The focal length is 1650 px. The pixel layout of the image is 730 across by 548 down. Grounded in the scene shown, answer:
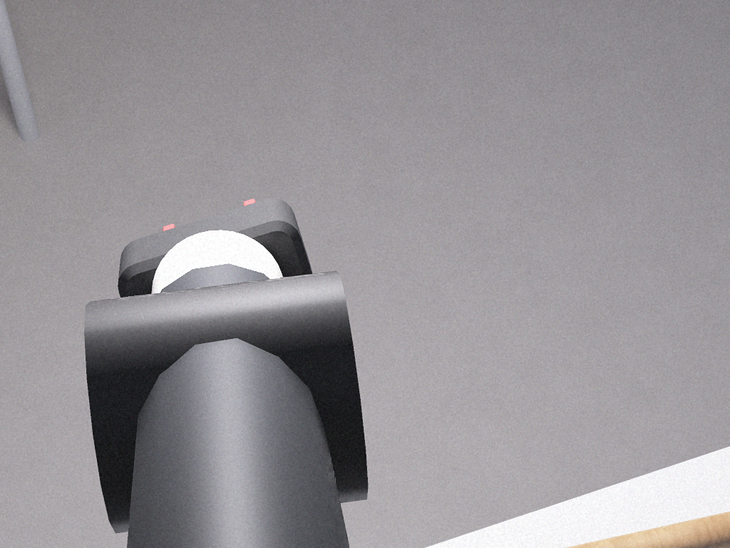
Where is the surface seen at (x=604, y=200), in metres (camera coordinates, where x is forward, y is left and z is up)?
(2.287, -0.331, 0.101)

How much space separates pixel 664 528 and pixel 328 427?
0.532 meters

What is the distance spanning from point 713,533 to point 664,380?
103.5cm

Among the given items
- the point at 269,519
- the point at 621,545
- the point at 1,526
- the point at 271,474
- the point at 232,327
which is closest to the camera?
the point at 269,519

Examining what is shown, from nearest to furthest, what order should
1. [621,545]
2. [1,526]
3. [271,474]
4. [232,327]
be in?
[271,474] → [232,327] → [621,545] → [1,526]

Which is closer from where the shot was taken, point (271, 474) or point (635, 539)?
point (271, 474)

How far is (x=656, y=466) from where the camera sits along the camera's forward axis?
2046mm

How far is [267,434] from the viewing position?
542 millimetres

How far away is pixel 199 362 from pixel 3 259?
1691 mm

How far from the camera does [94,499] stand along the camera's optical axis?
6.656ft

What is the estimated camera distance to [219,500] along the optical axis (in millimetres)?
488

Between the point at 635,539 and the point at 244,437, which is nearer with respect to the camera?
the point at 244,437

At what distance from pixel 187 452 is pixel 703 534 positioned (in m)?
0.641

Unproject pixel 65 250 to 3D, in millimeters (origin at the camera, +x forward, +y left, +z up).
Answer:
(2249, 408, 33)

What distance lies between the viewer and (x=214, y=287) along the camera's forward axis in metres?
0.665

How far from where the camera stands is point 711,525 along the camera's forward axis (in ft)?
3.599

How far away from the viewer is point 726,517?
1101 mm

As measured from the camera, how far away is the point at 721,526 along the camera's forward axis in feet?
3.597

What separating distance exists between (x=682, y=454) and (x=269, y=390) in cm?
154.4

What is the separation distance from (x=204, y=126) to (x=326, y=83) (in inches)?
7.57

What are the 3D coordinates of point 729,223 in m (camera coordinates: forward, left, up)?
(2.261, -0.499, 0.069)

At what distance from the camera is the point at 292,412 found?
57.4cm

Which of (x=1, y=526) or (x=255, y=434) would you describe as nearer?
(x=255, y=434)
